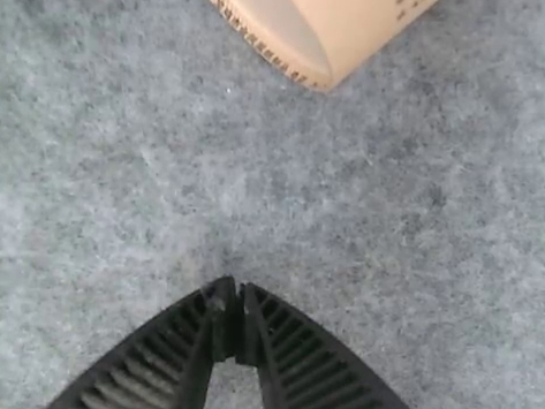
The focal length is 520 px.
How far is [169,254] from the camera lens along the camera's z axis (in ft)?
0.435

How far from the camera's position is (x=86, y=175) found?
0.431 feet

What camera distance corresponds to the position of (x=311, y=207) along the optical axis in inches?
5.51

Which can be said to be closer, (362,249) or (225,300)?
(225,300)

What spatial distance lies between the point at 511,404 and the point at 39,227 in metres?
0.135

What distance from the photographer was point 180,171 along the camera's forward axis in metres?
0.135

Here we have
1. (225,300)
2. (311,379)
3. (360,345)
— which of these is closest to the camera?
(311,379)

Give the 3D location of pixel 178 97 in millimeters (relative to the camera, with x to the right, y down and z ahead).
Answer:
(-25, -28, 137)

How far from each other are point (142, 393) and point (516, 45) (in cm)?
13.9

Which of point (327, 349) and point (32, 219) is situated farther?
point (32, 219)

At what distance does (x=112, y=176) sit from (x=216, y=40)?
1.80 inches

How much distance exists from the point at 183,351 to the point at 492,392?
0.302ft

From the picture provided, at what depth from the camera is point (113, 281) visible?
0.130 metres

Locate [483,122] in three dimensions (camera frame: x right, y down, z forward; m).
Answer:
(0.061, -0.024, 0.150)

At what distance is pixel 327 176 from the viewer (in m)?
0.141

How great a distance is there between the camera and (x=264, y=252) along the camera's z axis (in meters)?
0.137

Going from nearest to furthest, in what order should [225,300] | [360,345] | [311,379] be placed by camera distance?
[311,379]
[225,300]
[360,345]

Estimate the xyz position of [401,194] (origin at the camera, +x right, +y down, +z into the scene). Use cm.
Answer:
(3.6, -0.3, 14.4)

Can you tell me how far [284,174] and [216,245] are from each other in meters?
0.026

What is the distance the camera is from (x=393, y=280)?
0.142 metres

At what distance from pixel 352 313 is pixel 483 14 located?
0.095 meters

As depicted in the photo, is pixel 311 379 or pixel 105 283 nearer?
pixel 311 379

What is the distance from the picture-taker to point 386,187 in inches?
5.66
